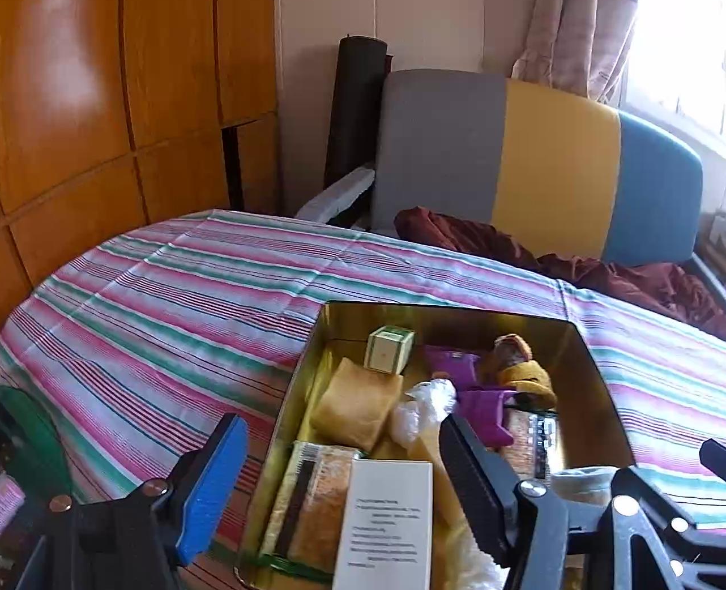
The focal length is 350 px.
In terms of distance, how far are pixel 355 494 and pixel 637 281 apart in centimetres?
74.7

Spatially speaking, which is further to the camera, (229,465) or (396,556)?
(396,556)

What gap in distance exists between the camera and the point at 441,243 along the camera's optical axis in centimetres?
60.7

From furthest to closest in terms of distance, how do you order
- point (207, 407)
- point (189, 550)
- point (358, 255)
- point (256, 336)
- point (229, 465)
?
1. point (358, 255)
2. point (256, 336)
3. point (207, 407)
4. point (229, 465)
5. point (189, 550)

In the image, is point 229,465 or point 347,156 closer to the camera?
point 229,465

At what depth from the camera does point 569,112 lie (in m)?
0.804

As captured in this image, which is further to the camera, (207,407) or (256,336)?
(256,336)

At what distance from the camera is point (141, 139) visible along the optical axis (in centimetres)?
70.9

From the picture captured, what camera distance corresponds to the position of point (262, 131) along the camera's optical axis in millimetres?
1218

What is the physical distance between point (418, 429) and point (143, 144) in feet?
3.028

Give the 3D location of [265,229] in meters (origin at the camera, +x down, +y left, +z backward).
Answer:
(-0.124, 0.180, -0.624)

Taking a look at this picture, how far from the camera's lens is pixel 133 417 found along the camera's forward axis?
272mm

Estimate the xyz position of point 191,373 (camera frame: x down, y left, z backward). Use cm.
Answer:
(8.1, 18.1, -32.9)

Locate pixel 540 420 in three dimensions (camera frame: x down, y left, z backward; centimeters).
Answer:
(10.5, -15.5, -25.8)

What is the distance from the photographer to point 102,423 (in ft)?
0.845

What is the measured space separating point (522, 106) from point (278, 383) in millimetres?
1007

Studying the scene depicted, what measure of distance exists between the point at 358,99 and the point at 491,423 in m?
1.104

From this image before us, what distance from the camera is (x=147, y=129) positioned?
0.717m

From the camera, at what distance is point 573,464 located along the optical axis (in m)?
0.245

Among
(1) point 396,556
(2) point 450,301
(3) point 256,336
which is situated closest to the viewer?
(1) point 396,556

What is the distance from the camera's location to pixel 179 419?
0.277m

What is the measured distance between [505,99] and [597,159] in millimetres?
323

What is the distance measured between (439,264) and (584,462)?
1.159 ft
